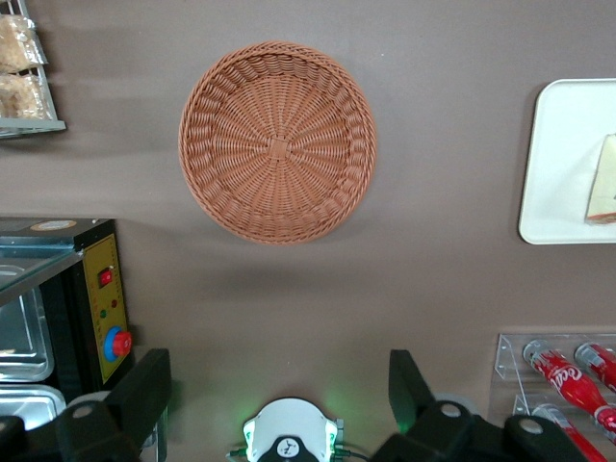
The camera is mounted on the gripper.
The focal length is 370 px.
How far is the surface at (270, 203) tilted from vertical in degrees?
86 degrees.
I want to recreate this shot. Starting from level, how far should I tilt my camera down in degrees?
74 degrees.
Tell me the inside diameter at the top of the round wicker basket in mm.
275 mm.
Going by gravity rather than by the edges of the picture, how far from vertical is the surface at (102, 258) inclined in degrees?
3 degrees.
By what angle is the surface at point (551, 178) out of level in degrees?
0 degrees.
